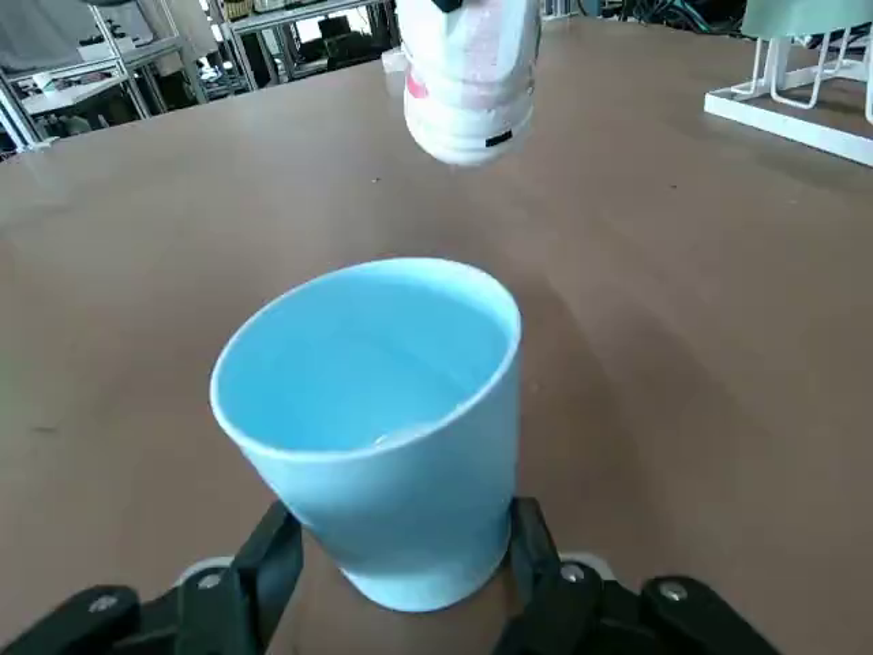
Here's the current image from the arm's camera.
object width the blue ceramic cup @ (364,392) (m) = 0.070
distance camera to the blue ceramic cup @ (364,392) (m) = 0.182
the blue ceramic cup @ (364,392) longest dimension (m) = 0.098
